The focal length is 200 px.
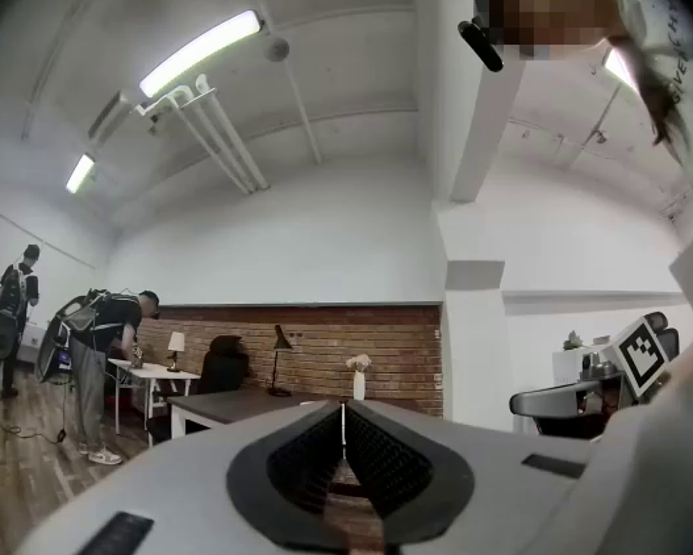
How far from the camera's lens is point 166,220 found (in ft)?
7.966

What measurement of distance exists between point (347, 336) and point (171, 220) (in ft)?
10.132

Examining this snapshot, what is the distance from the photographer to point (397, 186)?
181.5 centimetres

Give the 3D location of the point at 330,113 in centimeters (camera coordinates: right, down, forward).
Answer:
(-14.6, -160.8, 167.1)

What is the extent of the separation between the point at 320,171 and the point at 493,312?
2110 millimetres

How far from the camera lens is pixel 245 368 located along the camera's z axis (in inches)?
53.24

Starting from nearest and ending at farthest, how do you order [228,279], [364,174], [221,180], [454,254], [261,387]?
1. [454,254]
2. [261,387]
3. [228,279]
4. [364,174]
5. [221,180]

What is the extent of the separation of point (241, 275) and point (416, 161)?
210.9 cm

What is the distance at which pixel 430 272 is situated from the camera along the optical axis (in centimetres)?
142.0

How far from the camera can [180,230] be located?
7.215 ft

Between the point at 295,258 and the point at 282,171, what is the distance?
4.253 feet

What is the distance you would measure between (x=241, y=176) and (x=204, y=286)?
1.242 metres

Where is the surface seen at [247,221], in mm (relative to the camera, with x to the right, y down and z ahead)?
(-1038, -609, 1963)

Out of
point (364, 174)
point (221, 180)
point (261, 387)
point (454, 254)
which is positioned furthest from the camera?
point (221, 180)

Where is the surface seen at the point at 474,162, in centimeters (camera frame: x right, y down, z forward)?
(82.3, -76.6, 109.2)

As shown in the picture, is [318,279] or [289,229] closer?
[318,279]

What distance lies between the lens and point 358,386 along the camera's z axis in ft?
3.888

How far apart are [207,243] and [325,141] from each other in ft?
5.615

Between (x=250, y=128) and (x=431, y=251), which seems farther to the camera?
(x=250, y=128)

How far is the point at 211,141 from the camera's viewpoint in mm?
1745

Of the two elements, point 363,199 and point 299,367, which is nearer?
point 299,367

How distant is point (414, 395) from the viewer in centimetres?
120.3

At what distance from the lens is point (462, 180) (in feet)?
4.039
